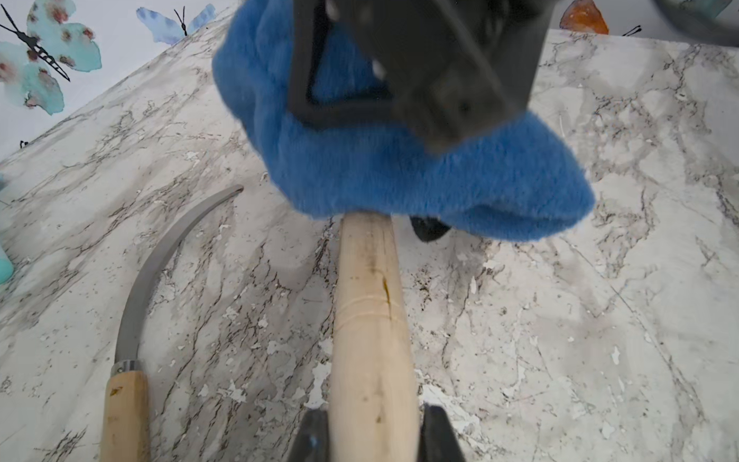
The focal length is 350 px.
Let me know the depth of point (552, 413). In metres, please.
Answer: 0.196 metres
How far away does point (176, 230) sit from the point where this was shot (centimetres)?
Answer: 28.9 centimetres
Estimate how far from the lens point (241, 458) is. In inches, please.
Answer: 7.7 inches
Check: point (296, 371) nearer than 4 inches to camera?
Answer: no
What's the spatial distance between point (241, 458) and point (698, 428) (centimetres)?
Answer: 23.8 centimetres
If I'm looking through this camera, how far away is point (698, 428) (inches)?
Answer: 7.4 inches
